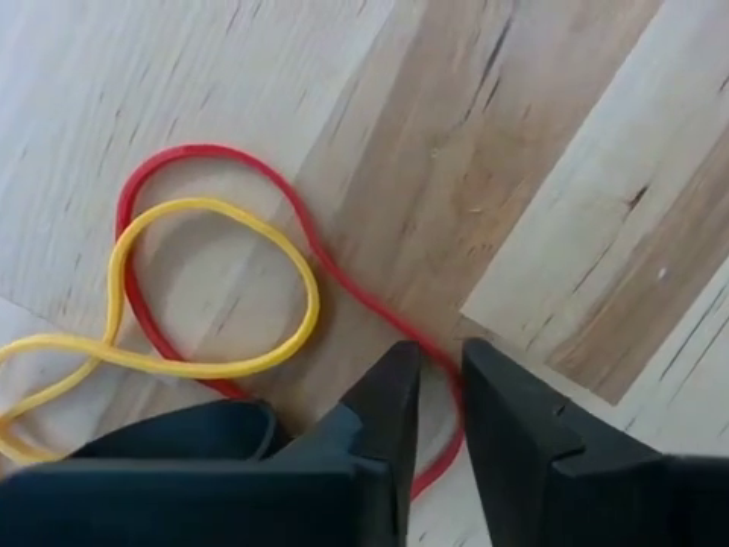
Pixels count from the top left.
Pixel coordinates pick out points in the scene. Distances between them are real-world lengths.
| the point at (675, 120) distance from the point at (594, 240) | 2.8 centimetres. |
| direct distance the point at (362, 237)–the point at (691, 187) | 6.8 centimetres. |
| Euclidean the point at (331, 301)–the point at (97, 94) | 6.0 centimetres. |
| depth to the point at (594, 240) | 9.8 centimetres. |
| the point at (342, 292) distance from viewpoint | 10.3 centimetres. |
